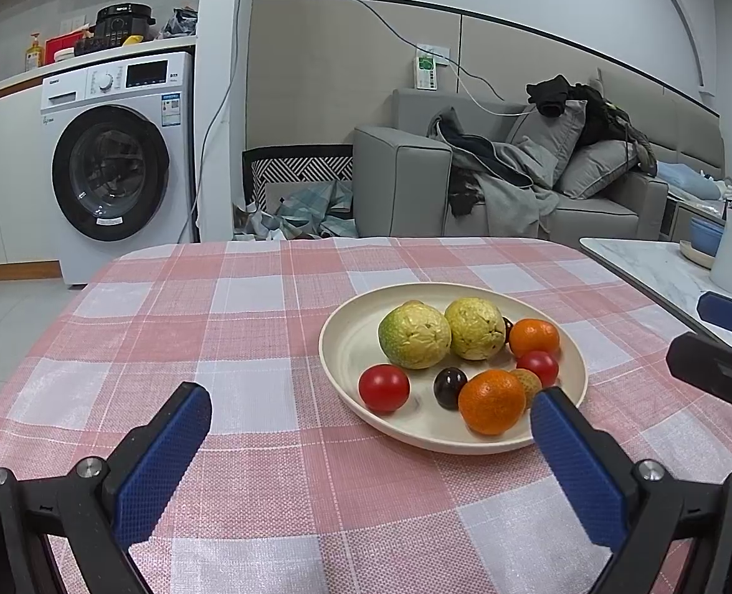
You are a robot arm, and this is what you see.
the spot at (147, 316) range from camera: 0.32 m
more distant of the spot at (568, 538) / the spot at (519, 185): The spot at (519, 185)
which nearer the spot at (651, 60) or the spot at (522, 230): The spot at (522, 230)
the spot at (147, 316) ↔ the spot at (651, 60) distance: 3.15 m
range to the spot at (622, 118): 1.33 m
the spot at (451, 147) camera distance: 1.15 m
